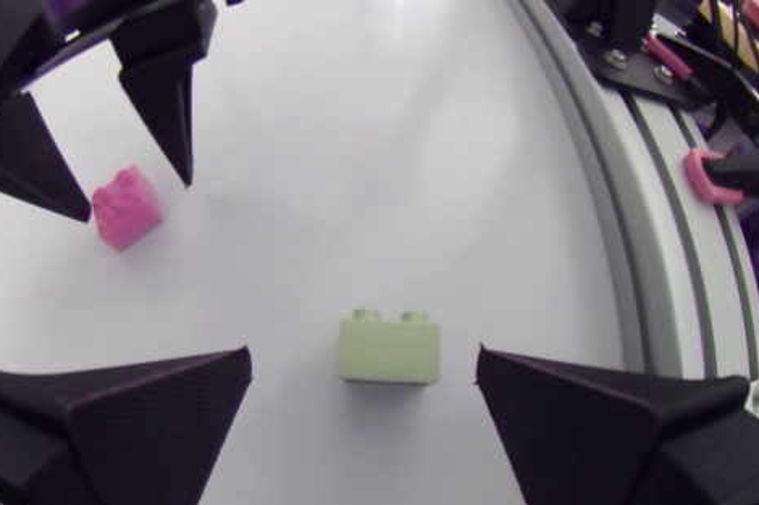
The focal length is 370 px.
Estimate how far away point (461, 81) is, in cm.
19.6
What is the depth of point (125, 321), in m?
0.15
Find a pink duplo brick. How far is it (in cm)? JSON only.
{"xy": [125, 202], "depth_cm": 15.2}
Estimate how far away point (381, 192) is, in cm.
16.8
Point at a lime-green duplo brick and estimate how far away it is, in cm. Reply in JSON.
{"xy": [386, 347], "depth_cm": 11.1}
